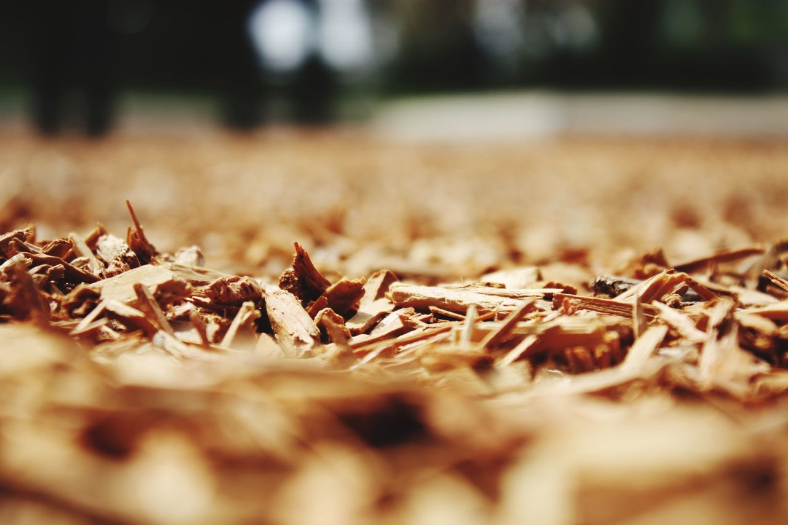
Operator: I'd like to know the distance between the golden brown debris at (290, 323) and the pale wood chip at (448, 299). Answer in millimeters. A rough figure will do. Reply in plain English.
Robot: Close to 59 mm.
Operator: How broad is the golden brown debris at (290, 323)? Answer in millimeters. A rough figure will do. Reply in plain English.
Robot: That'd be about 13 mm.
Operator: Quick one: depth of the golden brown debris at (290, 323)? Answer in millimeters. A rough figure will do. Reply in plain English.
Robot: About 309 mm from the camera.
